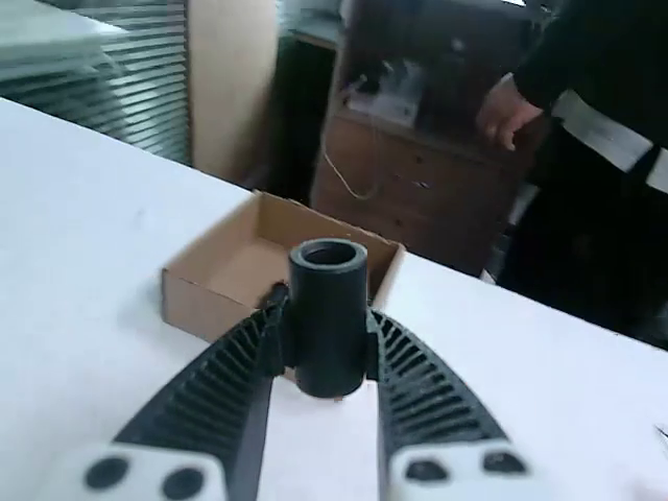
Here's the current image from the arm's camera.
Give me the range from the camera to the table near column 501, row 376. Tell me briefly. Looks like 40.3 centimeters.
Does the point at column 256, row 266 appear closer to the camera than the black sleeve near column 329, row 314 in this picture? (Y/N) N
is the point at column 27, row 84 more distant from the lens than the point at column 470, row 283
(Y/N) Y
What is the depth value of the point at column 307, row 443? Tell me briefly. 30.9 centimeters.
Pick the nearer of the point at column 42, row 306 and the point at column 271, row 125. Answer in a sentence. The point at column 42, row 306 sits closer.
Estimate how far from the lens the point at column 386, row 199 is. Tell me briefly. 133.4 centimeters from the camera.
